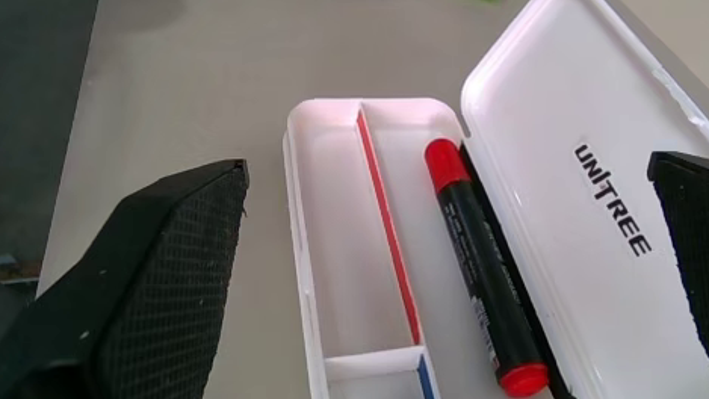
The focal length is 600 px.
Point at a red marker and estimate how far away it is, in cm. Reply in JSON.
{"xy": [513, 354], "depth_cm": 21.1}
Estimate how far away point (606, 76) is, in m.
0.247
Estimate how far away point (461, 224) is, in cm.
25.6
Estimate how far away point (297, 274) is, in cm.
25.2
